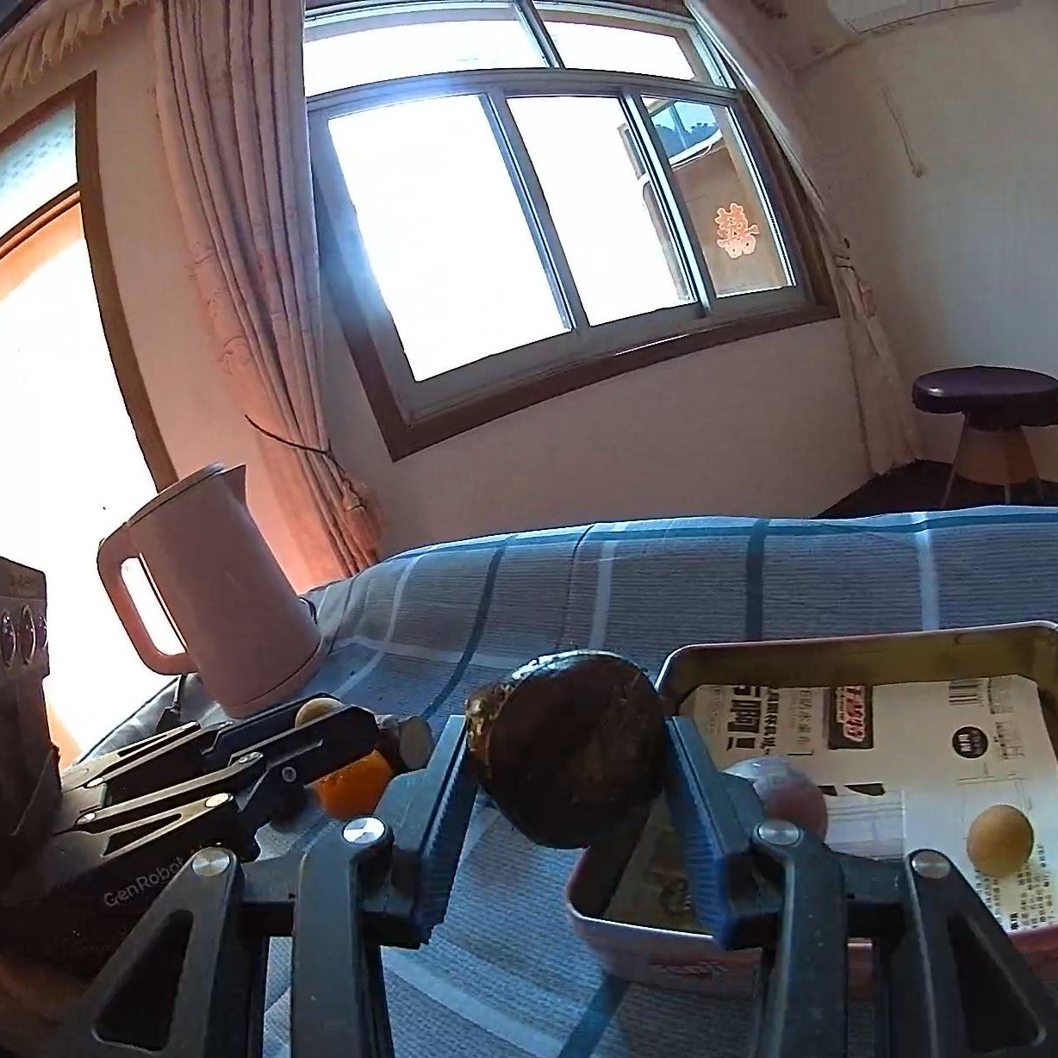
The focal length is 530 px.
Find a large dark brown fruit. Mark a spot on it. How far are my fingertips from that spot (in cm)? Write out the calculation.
Where the fingertips would meet: at (570, 739), depth ≈ 12.9 cm
Large dark brown fruit: at (569, 746), depth ≈ 10.0 cm
Ahead = object depth − fingertip depth = 10.0 − 12.9 = -2.9 cm
Right of the fingertips ≈ 0.0 cm
Down from the fingertips ≈ -0.7 cm
Total distance = √(ahead² + right² + down²) = √((-2.9)² + 0.0² + (-0.7)²) = 3.0 cm
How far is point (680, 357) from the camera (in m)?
1.483
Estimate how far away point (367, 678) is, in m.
0.428
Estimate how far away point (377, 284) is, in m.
1.070
